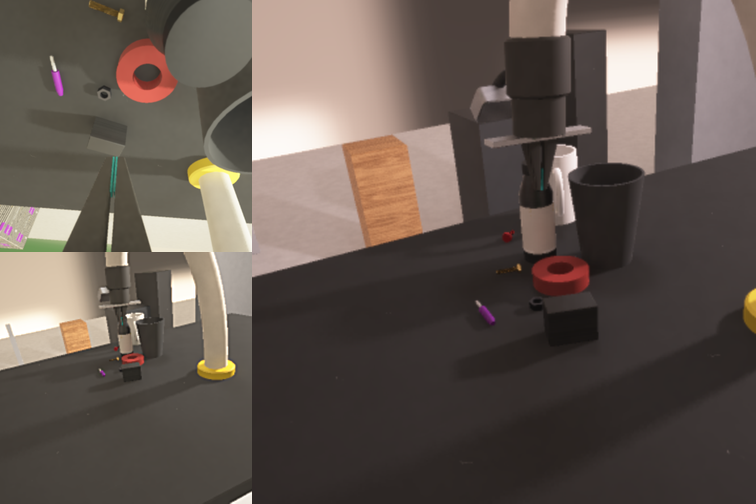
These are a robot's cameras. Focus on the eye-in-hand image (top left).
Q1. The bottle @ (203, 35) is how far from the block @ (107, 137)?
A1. About 20.0 cm.

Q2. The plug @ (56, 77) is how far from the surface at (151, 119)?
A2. About 13.6 cm.

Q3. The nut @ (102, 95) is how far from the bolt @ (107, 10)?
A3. About 9.7 cm.

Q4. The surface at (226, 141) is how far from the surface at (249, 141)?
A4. About 2.1 cm.

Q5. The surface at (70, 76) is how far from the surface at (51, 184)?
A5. About 31.7 cm.

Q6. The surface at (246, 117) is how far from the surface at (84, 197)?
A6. About 43.2 cm.

